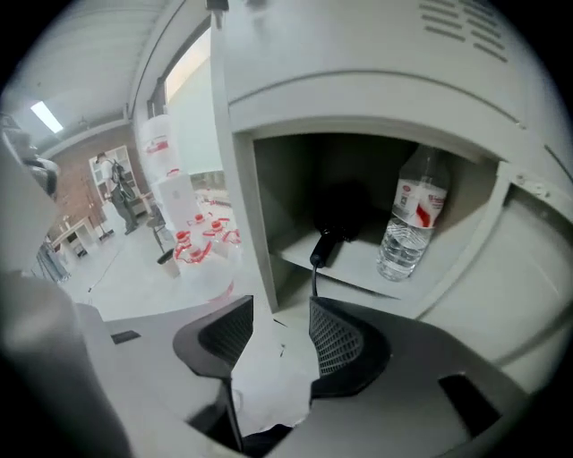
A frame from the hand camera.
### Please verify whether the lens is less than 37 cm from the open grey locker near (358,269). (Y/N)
Y

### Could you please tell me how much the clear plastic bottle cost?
The photo can't tell us its price.

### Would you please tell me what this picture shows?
A gripper with dark fingertips faces an open pale grey compartment holding a clear plastic bottle and a black object, with a person standing in the bright room to the left.

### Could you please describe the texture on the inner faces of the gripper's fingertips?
The inner face of the right fingertip has a fine, grid-like texture.

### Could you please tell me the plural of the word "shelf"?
The plural is "shelves".

